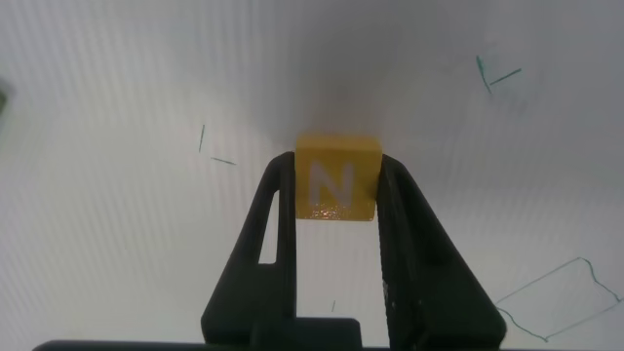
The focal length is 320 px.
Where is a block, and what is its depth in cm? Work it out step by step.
Location: (336, 159)
Edge pixels: (338, 136), (338, 219)
Span in the image = 219 − 136 = 83 px
Actual span ≈ 3.2 cm
Depth = focal length × actual span ÷ span in the image = 320 × 3.2 ÷ 83 = 12.3 cm
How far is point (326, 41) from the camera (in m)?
0.113
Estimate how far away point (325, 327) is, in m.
0.064
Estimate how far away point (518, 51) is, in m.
0.114
